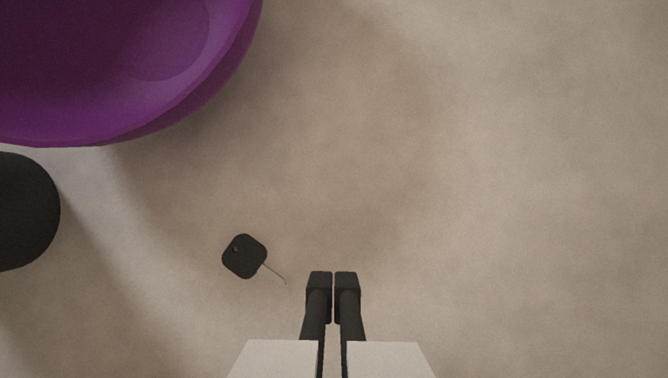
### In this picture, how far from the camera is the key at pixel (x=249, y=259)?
It's 7.0 inches away.

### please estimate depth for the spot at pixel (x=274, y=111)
I'd estimate 7.2 inches.

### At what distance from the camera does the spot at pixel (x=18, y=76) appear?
It's 6.2 inches away.

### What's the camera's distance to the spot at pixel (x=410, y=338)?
Close to 7.0 inches.

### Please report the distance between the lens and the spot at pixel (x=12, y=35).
Approximately 6.4 inches.

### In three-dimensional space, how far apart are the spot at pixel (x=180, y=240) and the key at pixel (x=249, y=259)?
roughly 2.0 inches

